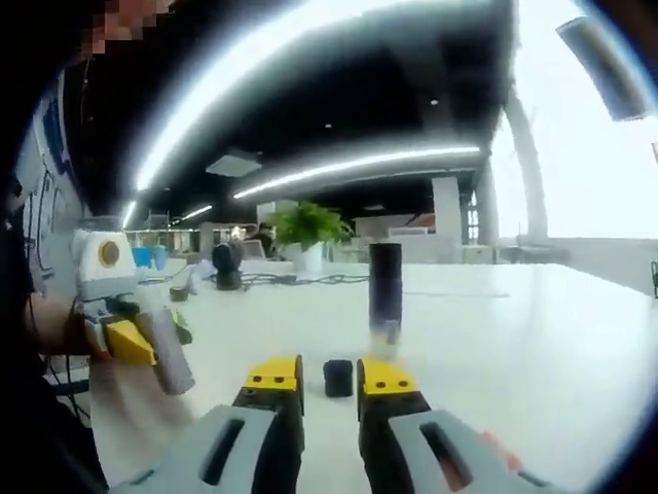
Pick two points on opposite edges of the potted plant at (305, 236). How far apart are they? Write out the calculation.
Real size ~ 28.7 cm
Edge pixels: (286, 249), (338, 215)
Size in the image = sqrt((338 - 286)**2 + (249 - 215)**2) = 62 px
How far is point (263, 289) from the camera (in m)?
0.612
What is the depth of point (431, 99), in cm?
218.2
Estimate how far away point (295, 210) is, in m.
0.935
